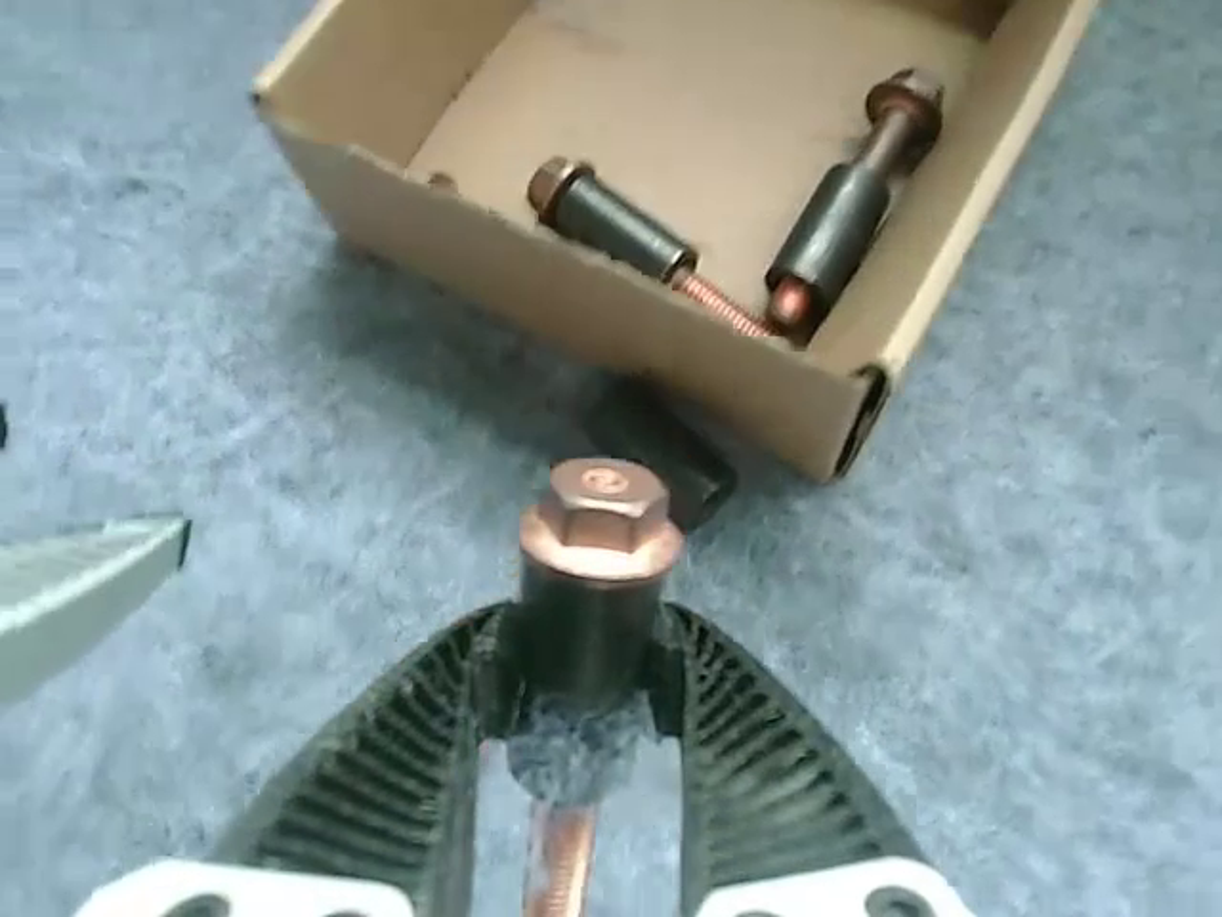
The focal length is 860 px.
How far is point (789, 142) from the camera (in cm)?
23.4
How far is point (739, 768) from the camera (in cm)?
8.9
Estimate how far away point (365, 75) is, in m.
0.211
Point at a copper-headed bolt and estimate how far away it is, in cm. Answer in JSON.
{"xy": [569, 201], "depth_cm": 21.1}
